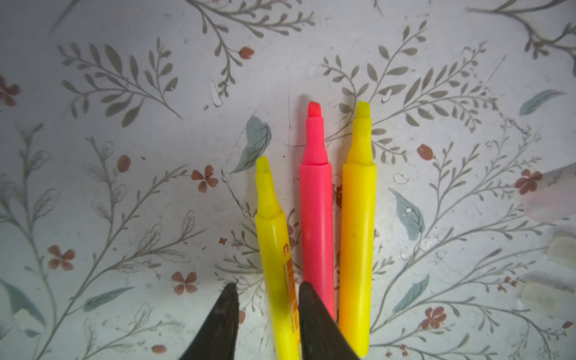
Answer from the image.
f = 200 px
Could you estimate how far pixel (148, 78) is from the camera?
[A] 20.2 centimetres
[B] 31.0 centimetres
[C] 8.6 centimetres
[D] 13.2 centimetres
C
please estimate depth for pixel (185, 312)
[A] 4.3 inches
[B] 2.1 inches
A
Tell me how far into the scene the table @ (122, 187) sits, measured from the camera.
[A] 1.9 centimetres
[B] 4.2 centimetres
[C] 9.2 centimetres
C
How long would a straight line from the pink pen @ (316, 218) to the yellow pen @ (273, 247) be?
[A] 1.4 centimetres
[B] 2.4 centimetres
B
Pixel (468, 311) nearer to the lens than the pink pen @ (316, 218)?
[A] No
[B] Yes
A
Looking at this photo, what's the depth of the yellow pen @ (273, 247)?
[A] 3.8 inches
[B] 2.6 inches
A
